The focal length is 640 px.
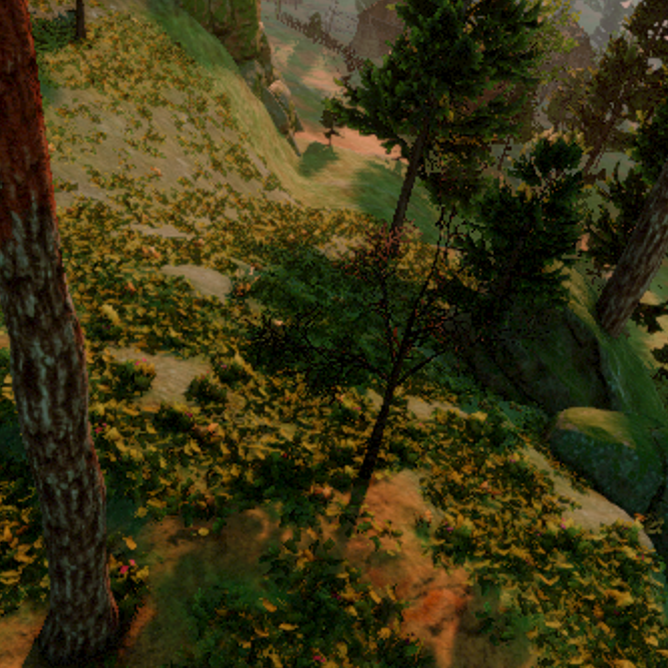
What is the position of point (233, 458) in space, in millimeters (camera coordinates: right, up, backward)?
(-1675, -2174, -11109)

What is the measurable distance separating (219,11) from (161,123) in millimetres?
12157

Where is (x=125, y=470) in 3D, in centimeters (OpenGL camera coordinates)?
(-319, -216, -1024)

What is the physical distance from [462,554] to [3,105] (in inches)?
369

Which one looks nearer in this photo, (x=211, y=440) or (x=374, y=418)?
(x=211, y=440)

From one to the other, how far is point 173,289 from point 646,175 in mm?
20883

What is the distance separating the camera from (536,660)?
9445mm

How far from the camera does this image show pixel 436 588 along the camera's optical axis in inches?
390

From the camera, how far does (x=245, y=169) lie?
3515cm

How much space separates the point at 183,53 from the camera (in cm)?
3648

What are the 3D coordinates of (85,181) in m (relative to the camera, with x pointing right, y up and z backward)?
(-8.83, 5.36, -25.16)

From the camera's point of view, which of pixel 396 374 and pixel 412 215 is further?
pixel 412 215

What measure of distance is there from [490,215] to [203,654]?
53.1 feet

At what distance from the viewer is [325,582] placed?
9.42m

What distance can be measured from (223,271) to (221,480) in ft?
32.8

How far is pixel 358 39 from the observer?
79.1 meters

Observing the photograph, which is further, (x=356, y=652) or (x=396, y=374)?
(x=396, y=374)

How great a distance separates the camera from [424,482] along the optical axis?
12.0 metres

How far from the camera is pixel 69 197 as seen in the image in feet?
78.2

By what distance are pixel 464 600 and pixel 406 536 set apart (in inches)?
56.7

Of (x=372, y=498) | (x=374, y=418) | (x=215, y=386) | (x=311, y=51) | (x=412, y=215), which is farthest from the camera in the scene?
(x=311, y=51)

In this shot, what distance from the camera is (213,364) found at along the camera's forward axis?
14.3 metres

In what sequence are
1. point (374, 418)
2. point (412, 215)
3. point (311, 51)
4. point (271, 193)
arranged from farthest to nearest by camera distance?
point (311, 51) > point (412, 215) > point (271, 193) > point (374, 418)
